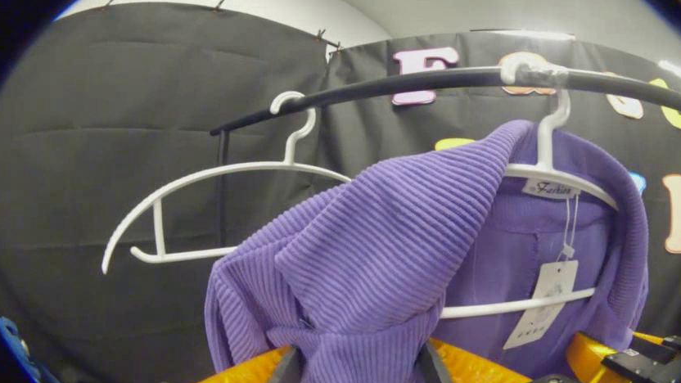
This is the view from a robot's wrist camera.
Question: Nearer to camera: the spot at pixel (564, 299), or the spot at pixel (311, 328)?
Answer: spot at pixel (311, 328)

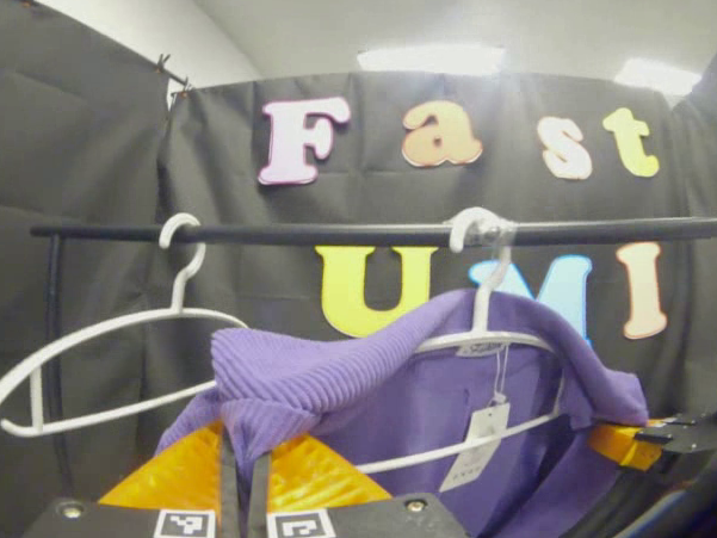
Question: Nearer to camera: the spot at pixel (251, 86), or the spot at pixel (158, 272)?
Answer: spot at pixel (158, 272)

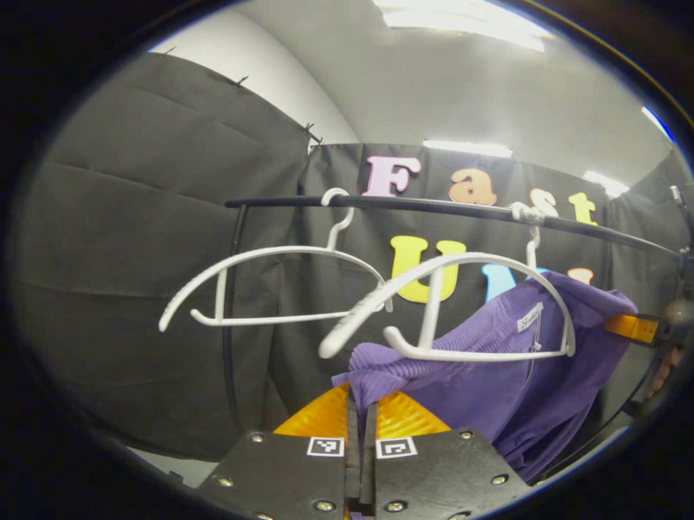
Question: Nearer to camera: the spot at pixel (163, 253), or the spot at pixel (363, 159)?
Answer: spot at pixel (163, 253)

